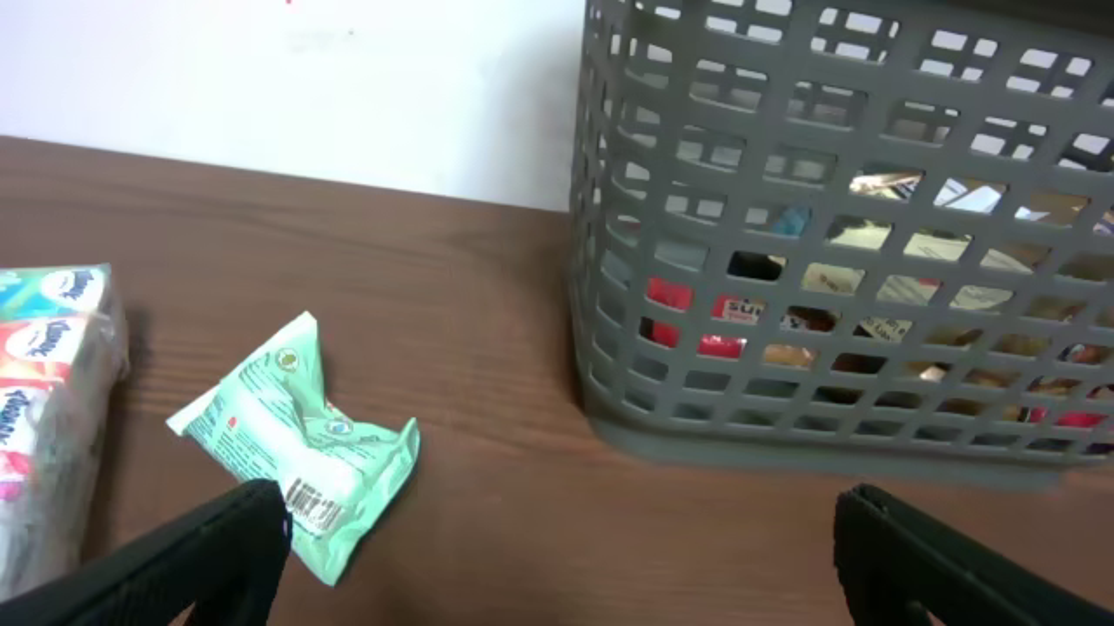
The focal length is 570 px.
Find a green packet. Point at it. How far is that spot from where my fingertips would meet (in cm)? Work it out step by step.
Where the fingertips would meet: at (556, 514), depth: about 9.5 cm
Green packet: at (265, 423), depth: about 25.8 cm
Forward = object depth - fingertip depth = 25.8 - 9.5 = 16.3 cm
Right of the fingertips: about -13.5 cm
Down from the fingertips: about 1.6 cm
Straight-line distance = sqrt(forward^2 + right^2 + down^2) = sqrt(16.3^2 + (-13.5)^2 + 1.6^2) = 21.2 cm
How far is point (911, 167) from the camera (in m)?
0.210
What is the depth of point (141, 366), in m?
0.331
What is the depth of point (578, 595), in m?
0.259
